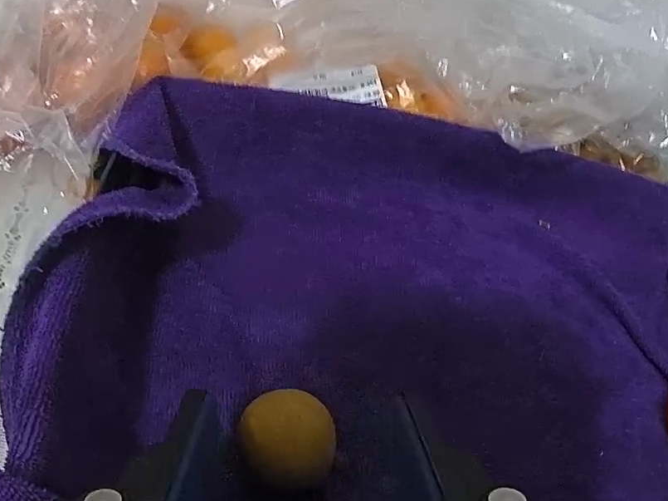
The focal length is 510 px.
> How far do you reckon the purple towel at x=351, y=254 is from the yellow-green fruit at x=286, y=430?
95 mm
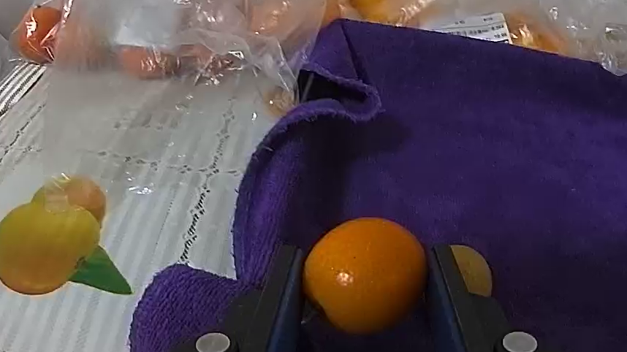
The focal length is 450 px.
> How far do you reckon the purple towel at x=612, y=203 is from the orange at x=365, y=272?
165 mm
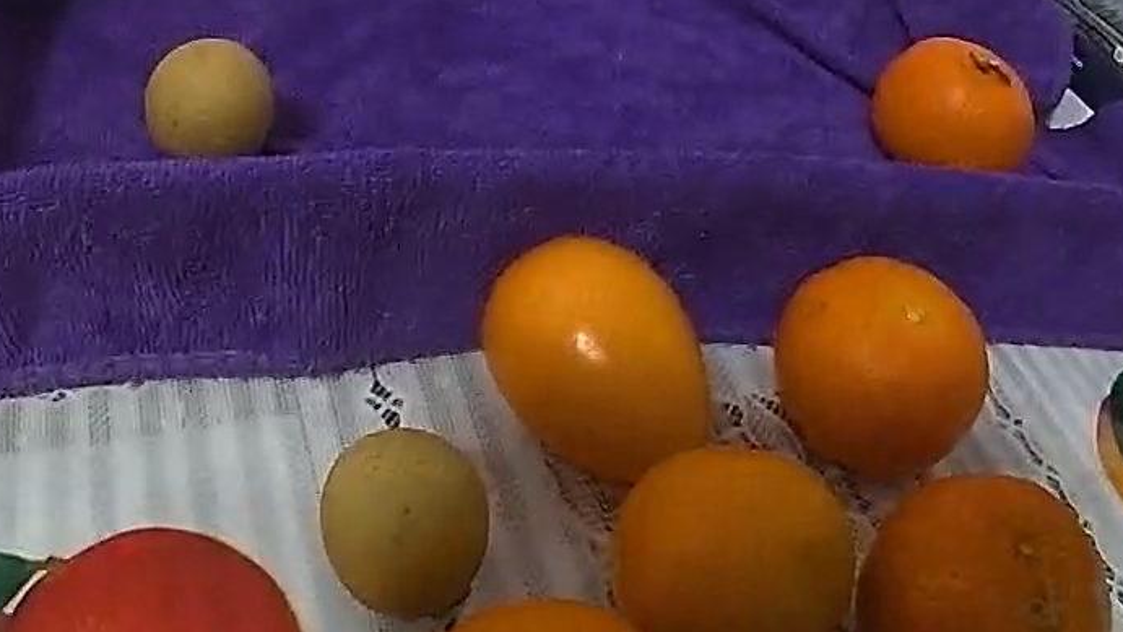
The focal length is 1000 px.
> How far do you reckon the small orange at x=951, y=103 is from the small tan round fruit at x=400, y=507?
172 mm
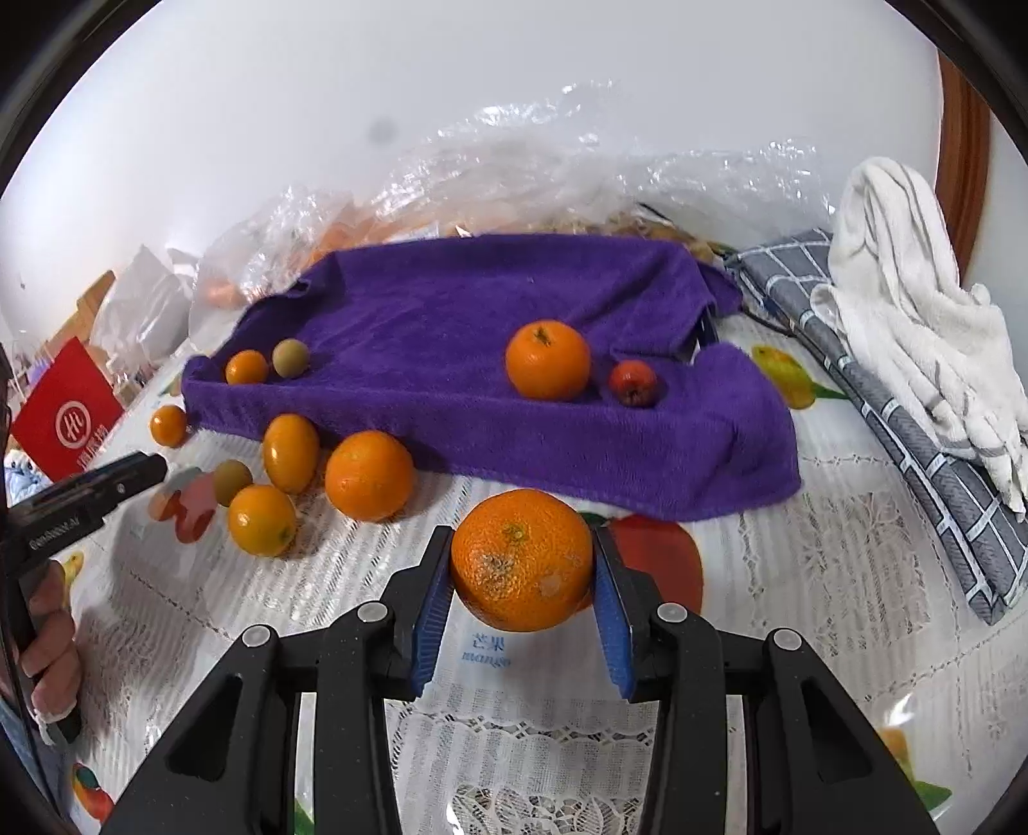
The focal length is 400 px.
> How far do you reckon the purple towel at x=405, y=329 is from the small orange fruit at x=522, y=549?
214 mm
